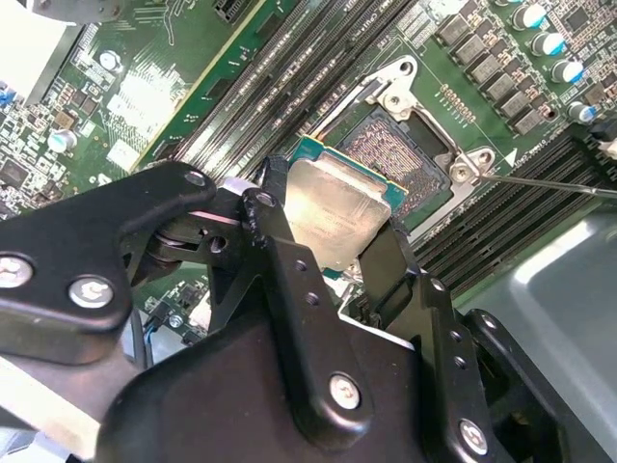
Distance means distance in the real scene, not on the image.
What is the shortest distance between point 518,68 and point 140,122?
16.5 centimetres

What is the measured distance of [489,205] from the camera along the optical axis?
183mm

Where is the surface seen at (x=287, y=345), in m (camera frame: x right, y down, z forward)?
(-0.003, 0.021, 0.068)

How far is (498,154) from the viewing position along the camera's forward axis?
6.92 inches

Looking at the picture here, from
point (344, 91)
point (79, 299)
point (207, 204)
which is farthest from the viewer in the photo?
point (344, 91)

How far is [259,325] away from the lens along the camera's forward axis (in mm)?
74

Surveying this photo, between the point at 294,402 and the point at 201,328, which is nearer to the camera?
the point at 294,402

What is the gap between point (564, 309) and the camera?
17.3 centimetres

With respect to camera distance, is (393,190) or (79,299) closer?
(79,299)

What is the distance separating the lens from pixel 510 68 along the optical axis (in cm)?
15.8

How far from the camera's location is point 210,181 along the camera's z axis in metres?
0.11

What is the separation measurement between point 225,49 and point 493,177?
0.12 meters

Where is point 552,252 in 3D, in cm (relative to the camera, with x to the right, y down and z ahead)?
(12.7, 1.2, 19.6)

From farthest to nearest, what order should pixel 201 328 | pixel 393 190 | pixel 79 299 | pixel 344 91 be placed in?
pixel 201 328 → pixel 344 91 → pixel 393 190 → pixel 79 299

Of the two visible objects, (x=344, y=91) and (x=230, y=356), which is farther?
(x=344, y=91)

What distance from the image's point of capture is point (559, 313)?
0.17 m

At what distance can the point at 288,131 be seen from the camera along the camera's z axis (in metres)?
0.17

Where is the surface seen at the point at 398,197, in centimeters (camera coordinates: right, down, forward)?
(3.5, -1.2, 14.4)

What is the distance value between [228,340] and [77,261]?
2.9 cm

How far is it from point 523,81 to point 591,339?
11.1cm

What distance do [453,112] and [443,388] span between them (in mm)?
129

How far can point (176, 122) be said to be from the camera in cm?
14.4

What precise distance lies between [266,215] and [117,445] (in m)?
0.07
